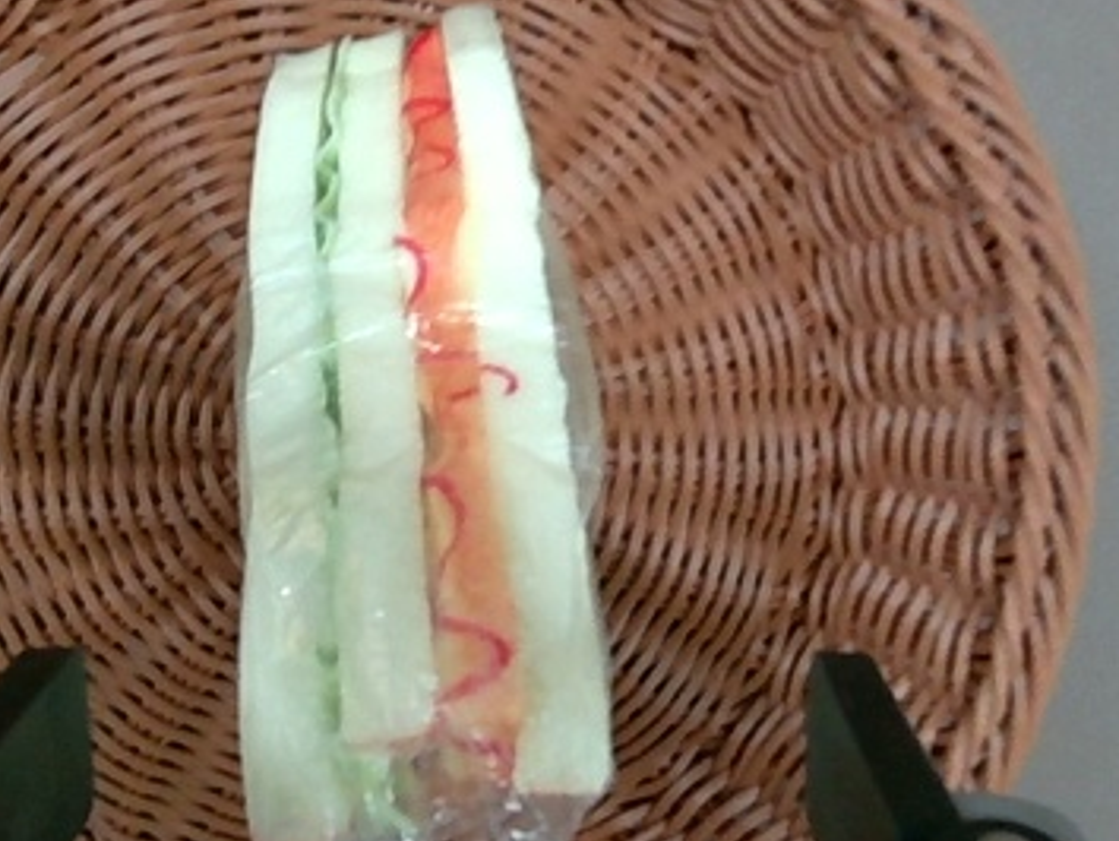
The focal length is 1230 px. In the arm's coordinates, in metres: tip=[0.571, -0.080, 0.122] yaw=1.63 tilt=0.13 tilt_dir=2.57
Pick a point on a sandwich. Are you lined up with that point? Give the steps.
Sandwich: at (409, 485)
Going straight down, the gripper lands at: (458, 671)
Gap right in the picture ≈ -0.007 m
Gap up in the picture ≈ 0.023 m
Picture right, in the arm's axes = (cos(yaw), sin(yaw)) = (cos(1.63), sin(1.63)) = (-0.059, 0.998)
Picture up, in the arm's axes = (-sin(yaw), cos(yaw)) = (-0.998, -0.059)
Move = gap right × picture right + gap up × picture up = -0.007 × (-0.059, 0.998) + 0.023 × (-0.998, -0.059) = (-0.023, -0.008) m
Goal = tip + move = (0.571, -0.080) + (-0.023, -0.008) = (0.548, -0.088) m
Length of the move = √((-0.023)² + (-0.008)²) = 0.024 m
Lined up (within 0.02 m)? 0.024 ≥ 0.02, so no
